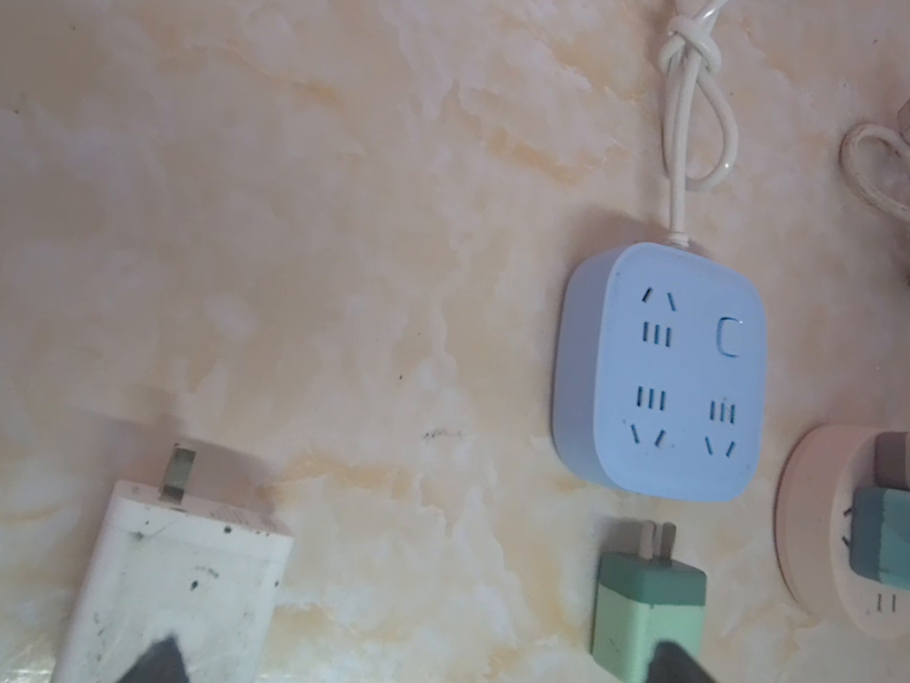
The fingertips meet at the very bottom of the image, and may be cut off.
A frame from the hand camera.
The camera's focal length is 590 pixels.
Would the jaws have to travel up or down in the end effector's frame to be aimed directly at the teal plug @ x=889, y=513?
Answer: down
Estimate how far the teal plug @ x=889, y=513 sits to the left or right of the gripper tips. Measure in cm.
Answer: right 23.0
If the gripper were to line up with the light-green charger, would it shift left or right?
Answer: right
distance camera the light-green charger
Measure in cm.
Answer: 24.4
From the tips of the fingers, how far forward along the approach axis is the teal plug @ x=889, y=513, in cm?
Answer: 15.2
